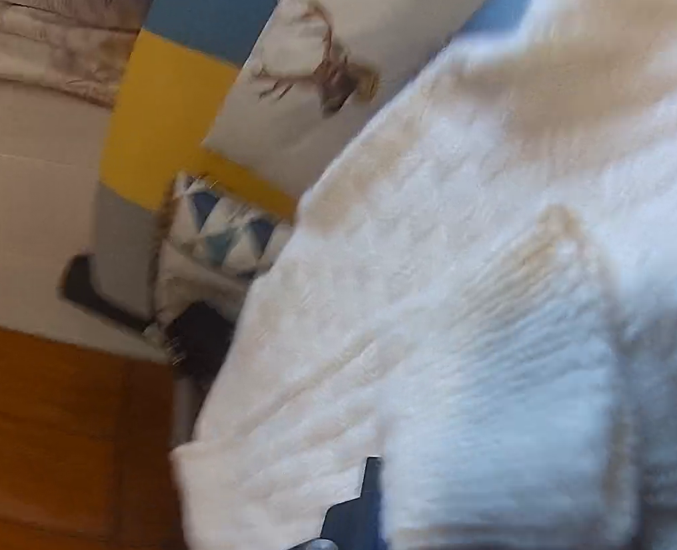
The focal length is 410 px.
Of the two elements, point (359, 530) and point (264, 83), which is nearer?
point (359, 530)

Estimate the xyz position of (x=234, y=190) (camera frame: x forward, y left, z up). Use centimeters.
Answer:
(81.2, 21.3, 17.6)

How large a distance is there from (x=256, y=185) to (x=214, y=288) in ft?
0.719

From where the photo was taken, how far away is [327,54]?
58.1 centimetres

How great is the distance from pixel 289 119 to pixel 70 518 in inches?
52.06

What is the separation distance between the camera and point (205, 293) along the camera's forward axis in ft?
2.693

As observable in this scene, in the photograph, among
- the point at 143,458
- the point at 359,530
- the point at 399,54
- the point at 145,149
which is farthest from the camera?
the point at 143,458

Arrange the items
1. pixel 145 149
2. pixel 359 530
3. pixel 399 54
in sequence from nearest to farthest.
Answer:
pixel 359 530, pixel 399 54, pixel 145 149

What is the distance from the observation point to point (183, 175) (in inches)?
30.75

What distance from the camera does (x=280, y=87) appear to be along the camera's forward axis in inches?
24.18

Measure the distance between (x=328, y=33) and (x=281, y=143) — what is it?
0.201 m

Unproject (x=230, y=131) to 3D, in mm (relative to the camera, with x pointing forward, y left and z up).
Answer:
(680, 194, 256)

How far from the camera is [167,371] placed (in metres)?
1.574

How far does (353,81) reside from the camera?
1.986ft

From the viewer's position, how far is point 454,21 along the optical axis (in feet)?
1.750

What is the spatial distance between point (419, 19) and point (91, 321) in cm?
141.2

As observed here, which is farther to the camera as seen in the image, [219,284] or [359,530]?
[219,284]

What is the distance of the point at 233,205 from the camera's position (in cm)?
78.4

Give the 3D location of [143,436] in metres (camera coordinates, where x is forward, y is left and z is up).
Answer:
(1.339, 0.757, -0.560)

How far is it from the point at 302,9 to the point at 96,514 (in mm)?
1459

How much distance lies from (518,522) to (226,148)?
74.8 cm

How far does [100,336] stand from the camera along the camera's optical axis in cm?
137.8

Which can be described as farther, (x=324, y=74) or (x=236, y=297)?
(x=236, y=297)
